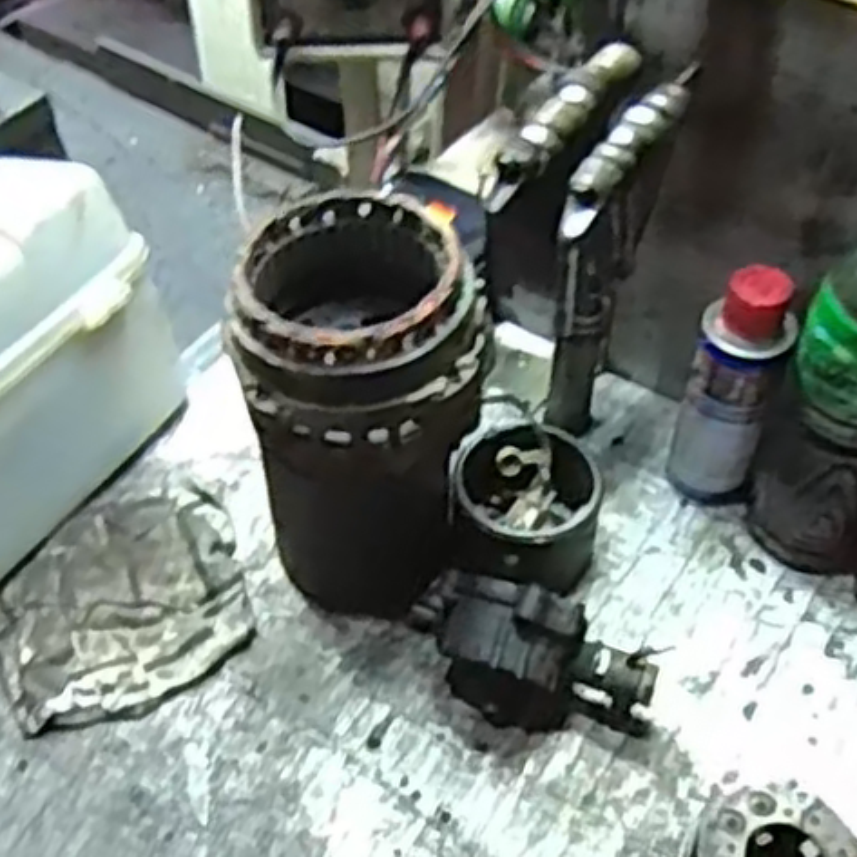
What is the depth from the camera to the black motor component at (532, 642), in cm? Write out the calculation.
Edge pixels: (405, 621), (657, 666)
True size across the line of sight ~ 14.2 cm
Size in pixels = sqrt((657 - 405)**2 + (666 - 621)**2) = 256 px
Focal length ~ 1160 px
Distance from the camera = focal length * true size / size in pixels = 1160 * 14.2 / 256 = 64.3 cm
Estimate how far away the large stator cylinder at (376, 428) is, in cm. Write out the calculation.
Edge pixels: (296, 200), (402, 616)
True size across the line of sight ~ 24.7 cm
Size in pixels = sqrt((402 - 296)**2 + (616 - 200)**2) = 429 px
Distance from the camera = focal length * true size / size in pixels = 1160 * 24.7 / 429 = 66.8 cm
